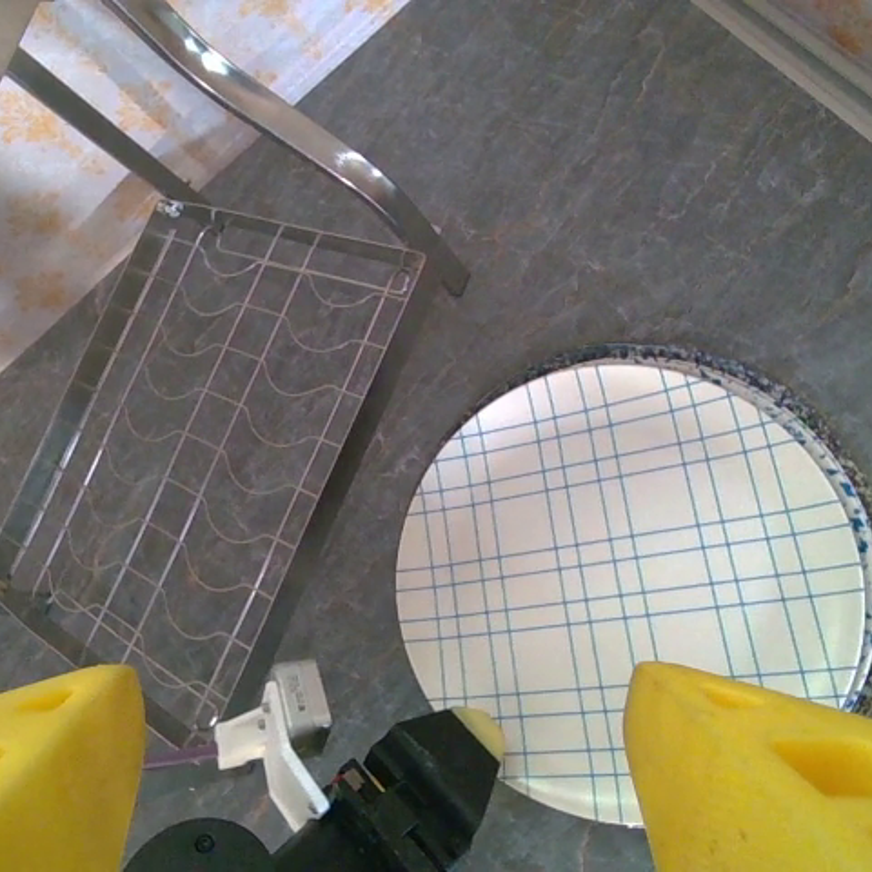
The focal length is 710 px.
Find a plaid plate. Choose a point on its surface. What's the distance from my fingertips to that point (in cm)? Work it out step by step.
Where the fingertips would meet: at (384, 697), depth ~ 9.3 cm
Plaid plate: at (645, 582), depth ~ 40.6 cm
Forward = object depth - fingertip depth = 40.6 - 9.3 = 31.3 cm
Right of the fingertips ~ 15.1 cm
Down from the fingertips ~ 5.2 cm
Total distance = sqrt(forward**2 + right**2 + down**2) = sqrt(31.3**2 + 15.1**2 + 5.2**2) = 35.1 cm
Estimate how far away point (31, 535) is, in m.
0.621
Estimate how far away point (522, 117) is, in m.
0.546
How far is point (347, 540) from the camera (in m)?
0.519
